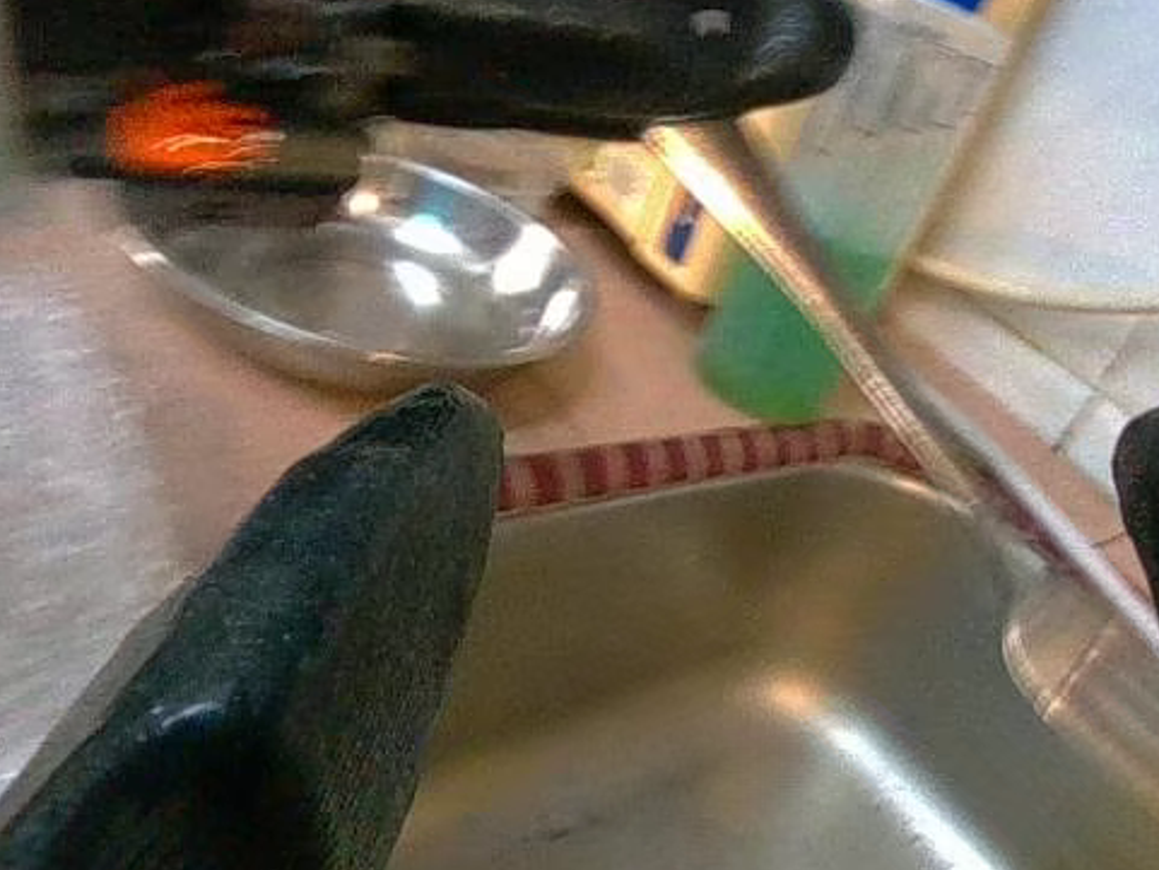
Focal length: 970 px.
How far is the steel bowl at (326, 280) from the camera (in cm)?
34.3
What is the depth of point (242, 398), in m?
0.28
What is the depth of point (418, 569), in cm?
7.8
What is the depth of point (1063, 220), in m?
0.47
